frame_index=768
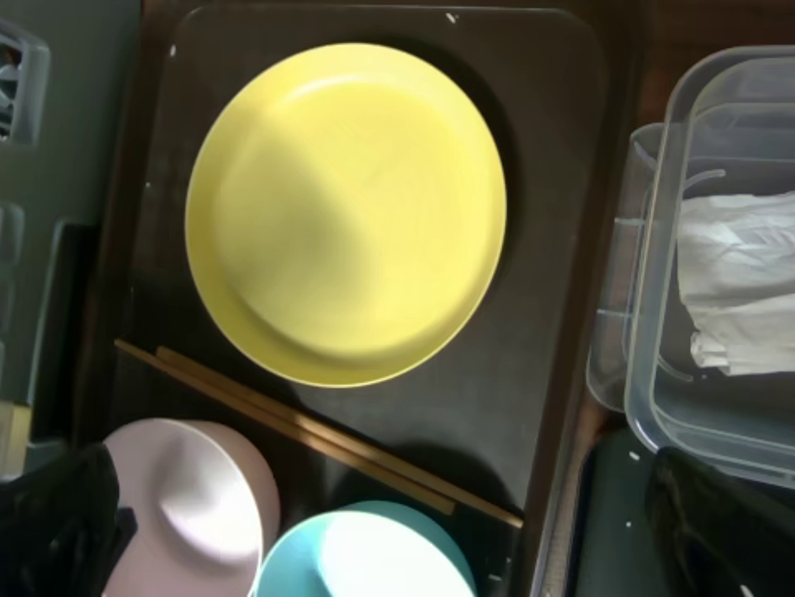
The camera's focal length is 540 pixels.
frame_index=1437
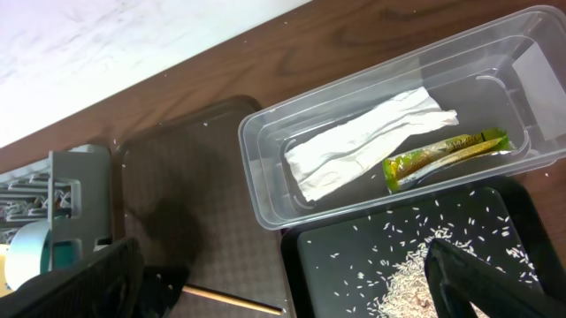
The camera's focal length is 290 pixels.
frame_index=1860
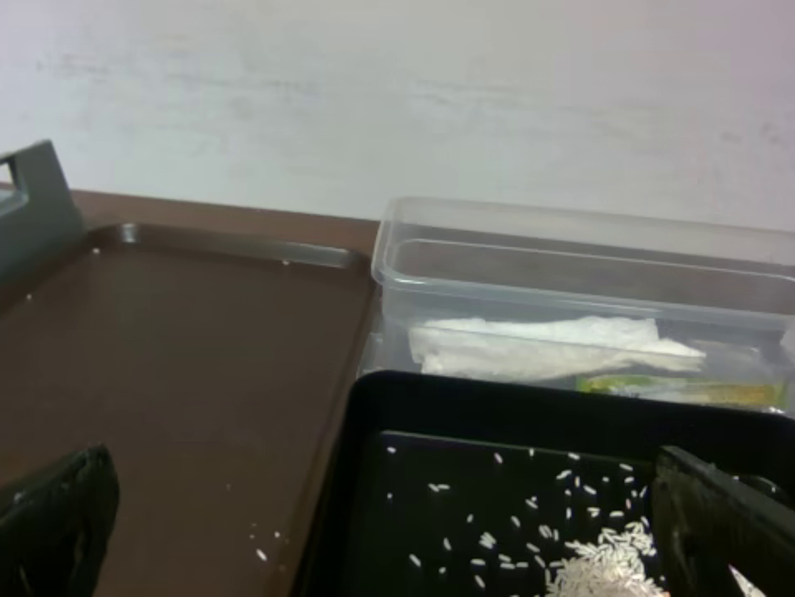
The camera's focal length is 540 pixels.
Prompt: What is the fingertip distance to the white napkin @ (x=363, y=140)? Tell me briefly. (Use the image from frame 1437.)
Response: Around 29.8 cm, I'd say.

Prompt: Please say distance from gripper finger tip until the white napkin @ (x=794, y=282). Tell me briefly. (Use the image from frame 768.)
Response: About 22.9 cm straight-line.

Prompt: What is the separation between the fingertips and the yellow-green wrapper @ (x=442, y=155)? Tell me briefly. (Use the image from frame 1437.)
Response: Close to 29.9 cm.

